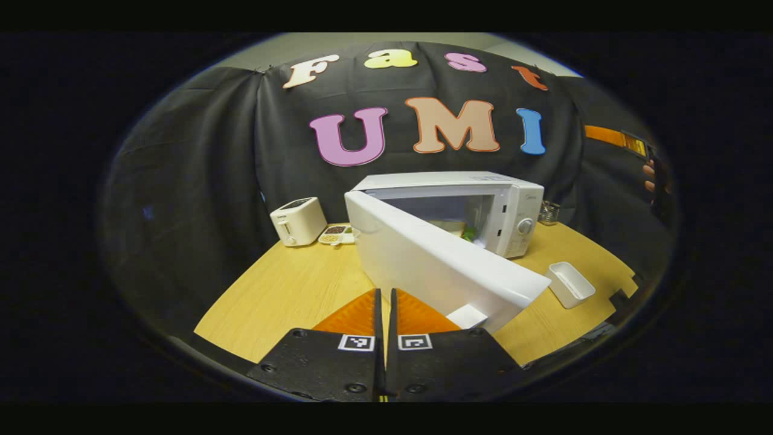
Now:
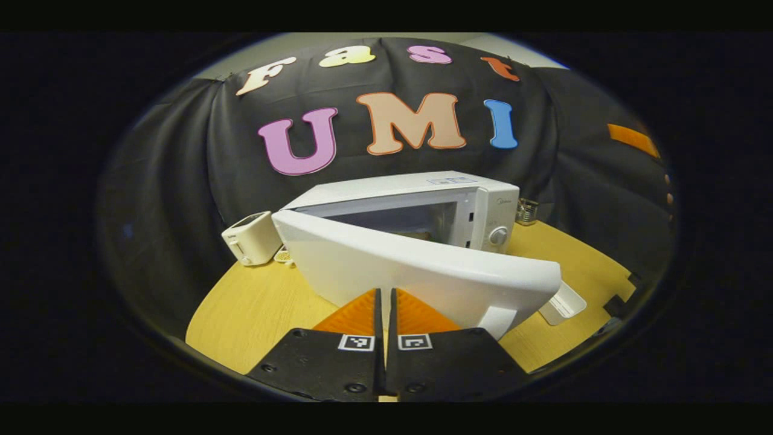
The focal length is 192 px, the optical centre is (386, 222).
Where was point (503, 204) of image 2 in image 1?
[530, 199]
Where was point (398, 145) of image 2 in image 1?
[441, 145]
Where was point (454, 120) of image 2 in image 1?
[490, 126]
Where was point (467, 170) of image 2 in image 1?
[500, 172]
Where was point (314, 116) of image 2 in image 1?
[365, 114]
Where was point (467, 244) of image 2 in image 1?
[499, 232]
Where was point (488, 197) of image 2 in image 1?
[519, 192]
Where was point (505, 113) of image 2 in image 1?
[535, 121]
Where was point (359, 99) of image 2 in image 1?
[407, 102]
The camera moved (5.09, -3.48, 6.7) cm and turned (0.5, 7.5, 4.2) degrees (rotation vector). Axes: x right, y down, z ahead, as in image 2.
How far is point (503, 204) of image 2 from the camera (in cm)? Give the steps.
Same point in image 1: (530, 199)
Lens distortion: too large to triangulate
Depth ≈ 29.7 cm
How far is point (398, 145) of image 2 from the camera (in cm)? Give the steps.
Same point in image 1: (441, 145)
Lens distortion: too large to triangulate
Depth ≈ 59.3 cm
